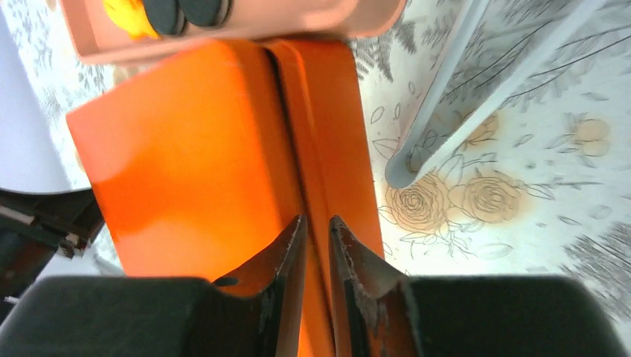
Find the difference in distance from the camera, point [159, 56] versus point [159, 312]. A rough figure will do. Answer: 22 cm
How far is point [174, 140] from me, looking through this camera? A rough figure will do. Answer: 17 cm
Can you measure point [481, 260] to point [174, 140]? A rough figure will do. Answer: 18 cm
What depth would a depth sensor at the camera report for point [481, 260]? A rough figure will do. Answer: 18 cm
